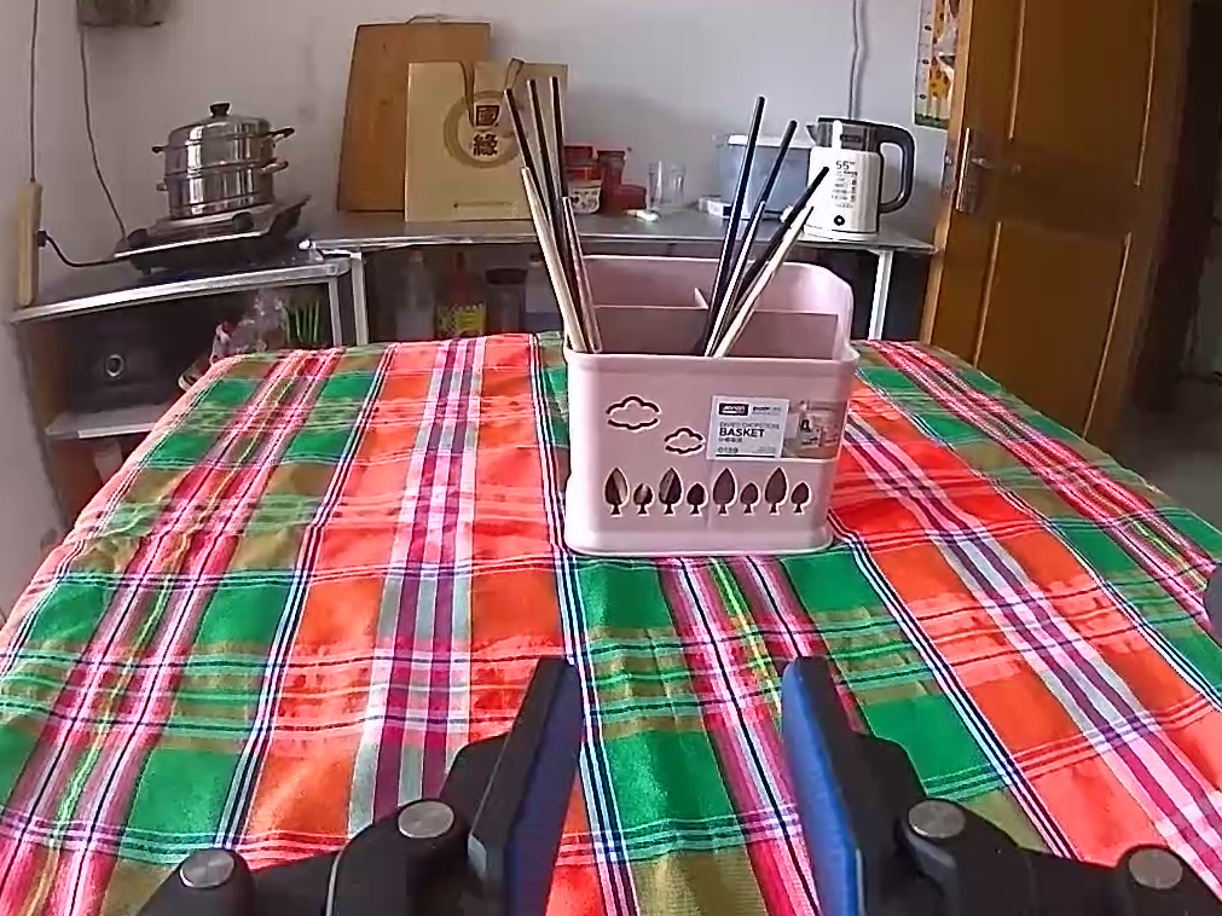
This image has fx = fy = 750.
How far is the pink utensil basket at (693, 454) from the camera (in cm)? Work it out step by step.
Actual span ~ 13.9 cm
Opposite edges: (568, 405), (847, 408)
Span in pixels = sqrt((847 - 568)**2 + (408 - 405)**2) = 279 px
Distance from the camera = focal length * actual span / span in pixels = 750 * 13.9 / 279 = 37.4 cm
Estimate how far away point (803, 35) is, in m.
1.546
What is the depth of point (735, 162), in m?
1.496
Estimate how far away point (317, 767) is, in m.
0.239
